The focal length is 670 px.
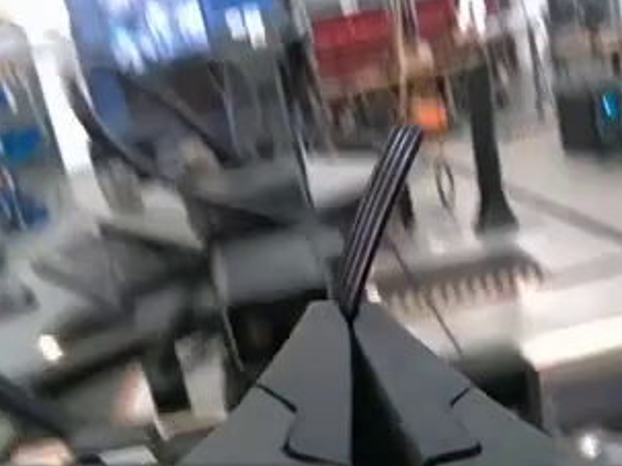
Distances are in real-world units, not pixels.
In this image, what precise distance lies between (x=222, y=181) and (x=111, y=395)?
59.8 centimetres

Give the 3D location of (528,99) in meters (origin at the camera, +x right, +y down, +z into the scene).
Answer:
(1.599, -0.988, 4.942)

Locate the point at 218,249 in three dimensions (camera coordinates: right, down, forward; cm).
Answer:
(-4.3, 0.7, 30.6)

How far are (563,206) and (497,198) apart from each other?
429mm

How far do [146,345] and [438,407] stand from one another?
83.7cm

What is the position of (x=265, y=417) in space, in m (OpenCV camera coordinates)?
(-0.005, 0.019, 0.067)

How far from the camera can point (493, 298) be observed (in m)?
3.040

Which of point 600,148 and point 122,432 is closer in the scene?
point 122,432

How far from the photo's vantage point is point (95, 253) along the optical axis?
1198 millimetres

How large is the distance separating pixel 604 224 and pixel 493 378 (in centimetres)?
365.2

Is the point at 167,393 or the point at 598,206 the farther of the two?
the point at 598,206

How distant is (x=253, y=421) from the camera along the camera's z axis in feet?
0.220

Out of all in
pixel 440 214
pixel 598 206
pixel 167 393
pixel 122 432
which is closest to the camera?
pixel 122 432

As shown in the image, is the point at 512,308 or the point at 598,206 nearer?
the point at 512,308

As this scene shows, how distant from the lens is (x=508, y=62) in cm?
488.1

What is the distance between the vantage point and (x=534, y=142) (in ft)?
17.199

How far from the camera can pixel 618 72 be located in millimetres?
4655

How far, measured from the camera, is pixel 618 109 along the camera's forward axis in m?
4.671

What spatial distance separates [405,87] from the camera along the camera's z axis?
4.769 m

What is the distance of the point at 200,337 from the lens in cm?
91.4

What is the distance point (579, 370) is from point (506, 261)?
2.889m

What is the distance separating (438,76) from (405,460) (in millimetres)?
4965

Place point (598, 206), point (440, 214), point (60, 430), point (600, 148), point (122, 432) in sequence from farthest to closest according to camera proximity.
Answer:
point (600, 148) > point (440, 214) > point (598, 206) > point (60, 430) > point (122, 432)
